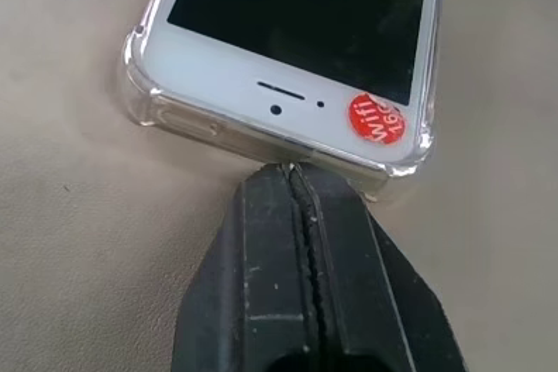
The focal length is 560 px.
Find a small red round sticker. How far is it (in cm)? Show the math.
Pixel: (376, 119)
Edge pixels: (348, 106), (402, 136)
Size in pixels = √((402 - 348)² + (136 - 106)²) = 62 px
Real size ≈ 1.2 cm
Depth = focal length · real size / size in pixels = 560 · 1.2 / 62 = 10.8 cm
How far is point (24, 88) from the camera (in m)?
0.105
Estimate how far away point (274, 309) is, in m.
0.060
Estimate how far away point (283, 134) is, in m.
0.100
